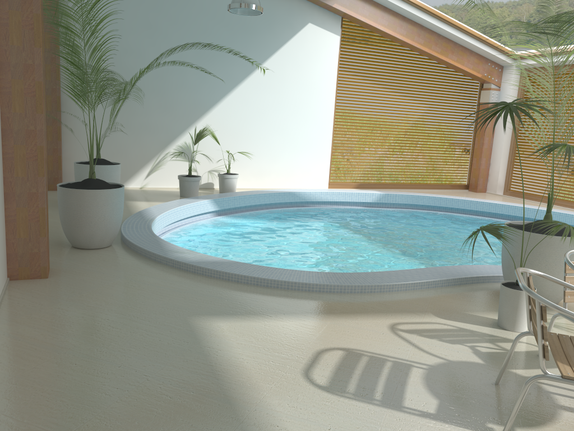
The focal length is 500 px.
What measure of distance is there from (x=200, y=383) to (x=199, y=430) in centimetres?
42

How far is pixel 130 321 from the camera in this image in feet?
11.3

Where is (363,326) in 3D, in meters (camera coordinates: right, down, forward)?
(0.56, 0.81, 3.61)

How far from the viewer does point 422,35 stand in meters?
10.9

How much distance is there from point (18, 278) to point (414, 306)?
3277mm

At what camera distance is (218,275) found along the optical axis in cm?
447

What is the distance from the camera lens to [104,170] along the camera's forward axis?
284 inches

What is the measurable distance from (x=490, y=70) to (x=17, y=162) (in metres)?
10.9

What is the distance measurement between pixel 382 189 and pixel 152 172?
17.3 ft

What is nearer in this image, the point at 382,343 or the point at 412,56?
the point at 382,343

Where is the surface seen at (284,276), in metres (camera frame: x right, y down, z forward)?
(-0.02, 0.54, 4.41)

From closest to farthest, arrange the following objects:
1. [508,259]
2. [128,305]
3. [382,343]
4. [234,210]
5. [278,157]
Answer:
[382,343]
[128,305]
[508,259]
[234,210]
[278,157]

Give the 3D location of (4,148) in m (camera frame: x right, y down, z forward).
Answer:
(-2.21, -0.52, 3.89)

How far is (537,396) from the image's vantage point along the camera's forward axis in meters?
2.79

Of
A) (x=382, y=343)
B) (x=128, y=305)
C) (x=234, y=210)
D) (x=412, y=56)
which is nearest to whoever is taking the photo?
(x=382, y=343)

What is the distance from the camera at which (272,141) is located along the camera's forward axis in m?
10.4

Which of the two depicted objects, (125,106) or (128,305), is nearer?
(128,305)

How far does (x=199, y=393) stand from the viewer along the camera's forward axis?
2608 millimetres

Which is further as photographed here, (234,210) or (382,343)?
(234,210)

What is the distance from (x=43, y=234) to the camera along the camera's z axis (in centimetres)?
412

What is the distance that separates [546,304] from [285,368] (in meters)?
1.45

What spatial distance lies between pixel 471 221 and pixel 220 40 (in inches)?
237

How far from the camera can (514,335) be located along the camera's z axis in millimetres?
3632
